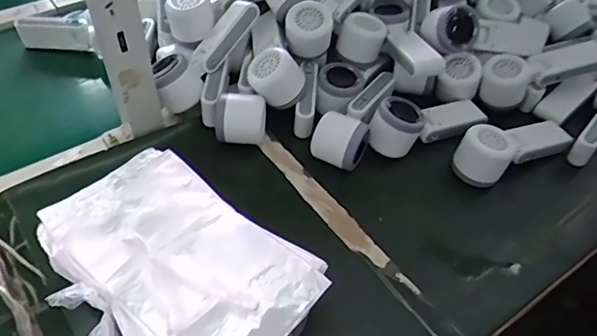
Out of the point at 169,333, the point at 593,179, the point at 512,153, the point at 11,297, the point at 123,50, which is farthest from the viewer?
the point at 593,179

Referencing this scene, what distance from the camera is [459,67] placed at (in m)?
0.663

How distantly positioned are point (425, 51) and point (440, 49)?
0.021 metres

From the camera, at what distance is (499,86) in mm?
664

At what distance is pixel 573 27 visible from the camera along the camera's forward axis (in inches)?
32.87

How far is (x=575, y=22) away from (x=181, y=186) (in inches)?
27.38

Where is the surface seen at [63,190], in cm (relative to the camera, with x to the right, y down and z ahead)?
(-25.5, 2.5, 55.5)

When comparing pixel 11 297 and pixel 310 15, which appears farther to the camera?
pixel 310 15

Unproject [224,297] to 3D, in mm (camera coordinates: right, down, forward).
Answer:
(-61, 107, 423)

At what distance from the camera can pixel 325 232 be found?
21.85 inches

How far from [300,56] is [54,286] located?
38.8cm

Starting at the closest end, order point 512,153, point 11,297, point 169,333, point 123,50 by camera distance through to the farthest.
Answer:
point 169,333 → point 11,297 → point 123,50 → point 512,153

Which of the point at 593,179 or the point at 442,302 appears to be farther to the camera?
the point at 593,179

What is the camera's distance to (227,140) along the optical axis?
602mm

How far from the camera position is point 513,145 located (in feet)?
1.999

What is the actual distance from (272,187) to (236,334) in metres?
0.214

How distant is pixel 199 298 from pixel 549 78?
1.715ft

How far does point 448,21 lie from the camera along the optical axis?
2.002 feet

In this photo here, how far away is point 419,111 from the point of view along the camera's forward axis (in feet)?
2.016

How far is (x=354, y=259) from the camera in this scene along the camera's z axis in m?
0.537

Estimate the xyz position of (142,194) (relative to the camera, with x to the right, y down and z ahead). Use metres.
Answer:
(-0.148, 0.025, 0.485)

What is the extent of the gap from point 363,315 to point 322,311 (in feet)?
0.129

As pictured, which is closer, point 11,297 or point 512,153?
point 11,297
